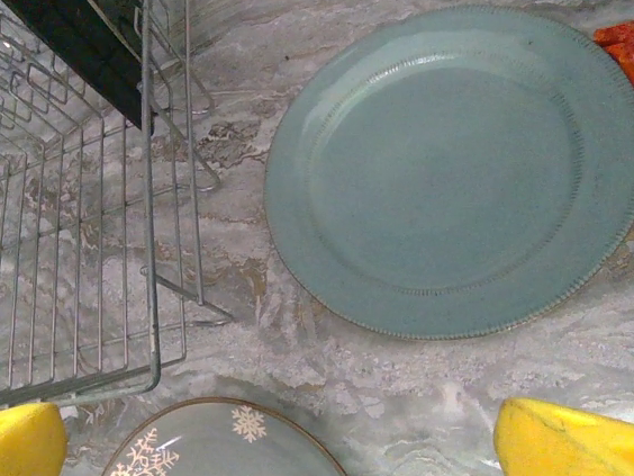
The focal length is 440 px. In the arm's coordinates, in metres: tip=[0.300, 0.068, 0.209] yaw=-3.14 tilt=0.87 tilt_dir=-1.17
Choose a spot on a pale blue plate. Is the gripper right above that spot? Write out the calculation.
Pale blue plate: at (454, 171)
Where the gripper would land: (417, 411)
Error right in the image: about 0.042 m
Error up in the image: about 0.144 m
Image right, in the arm's axes = (cos(yaw), sin(yaw)) = (cos(-3.14), sin(-3.14)) = (-1.000, -0.002)
Image up, in the arm's axes = (-sin(yaw), cos(yaw)) = (0.002, -1.000)
Move = error right * image right + error up * image up = 0.042 * (-1.000, -0.002) + 0.144 * (0.002, -1.000) = (-0.042, -0.144) m
Target = tip + move = (0.300, 0.068) + (-0.042, -0.144) = (0.258, -0.076) m
Length of the move = sqrt((-0.042)^2 + (-0.144)^2) = 0.150 m
Lined up (within 0.02 m)? 0.150 >= 0.02, so no
